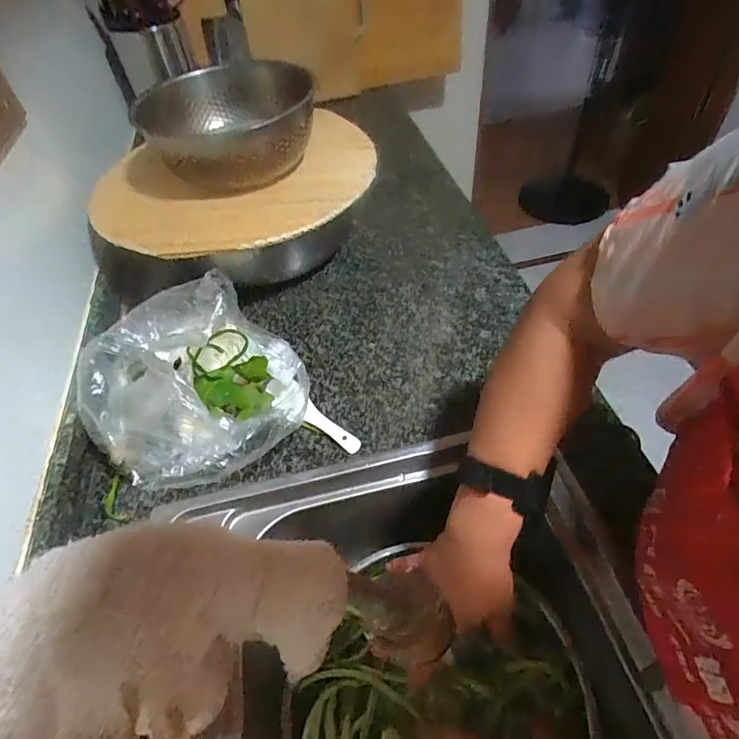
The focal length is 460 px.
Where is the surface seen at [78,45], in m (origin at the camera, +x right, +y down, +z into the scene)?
(-0.522, -0.579, 0.829)

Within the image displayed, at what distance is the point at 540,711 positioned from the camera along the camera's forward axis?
1.386 feet

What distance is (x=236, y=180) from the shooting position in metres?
0.597

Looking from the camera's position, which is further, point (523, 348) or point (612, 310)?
point (523, 348)

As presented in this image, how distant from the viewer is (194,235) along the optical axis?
558 mm

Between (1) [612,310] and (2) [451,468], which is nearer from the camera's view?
(1) [612,310]

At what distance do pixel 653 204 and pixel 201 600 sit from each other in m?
0.308

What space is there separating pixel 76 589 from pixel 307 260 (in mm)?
587

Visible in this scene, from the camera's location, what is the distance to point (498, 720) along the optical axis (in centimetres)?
42.1

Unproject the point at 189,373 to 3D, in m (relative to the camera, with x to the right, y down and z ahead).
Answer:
(-0.209, 0.004, 0.538)

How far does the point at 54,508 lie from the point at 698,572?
1.706ft

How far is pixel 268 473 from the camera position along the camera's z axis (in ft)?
1.635

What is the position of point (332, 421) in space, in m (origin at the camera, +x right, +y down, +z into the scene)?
(-0.041, 0.058, 0.519)

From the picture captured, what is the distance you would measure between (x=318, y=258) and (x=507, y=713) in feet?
1.938

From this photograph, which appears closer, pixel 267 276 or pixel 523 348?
pixel 523 348

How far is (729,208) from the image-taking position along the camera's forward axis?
230mm

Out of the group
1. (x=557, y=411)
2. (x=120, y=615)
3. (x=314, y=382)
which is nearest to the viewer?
(x=120, y=615)

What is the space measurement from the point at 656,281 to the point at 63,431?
552mm

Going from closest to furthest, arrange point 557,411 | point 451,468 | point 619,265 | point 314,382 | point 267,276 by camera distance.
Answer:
point 619,265 → point 557,411 → point 451,468 → point 314,382 → point 267,276

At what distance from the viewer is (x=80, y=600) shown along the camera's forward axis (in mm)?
146

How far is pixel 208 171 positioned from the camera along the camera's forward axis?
57.4 cm

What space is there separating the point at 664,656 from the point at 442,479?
0.236m

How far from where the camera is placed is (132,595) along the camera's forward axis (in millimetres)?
151
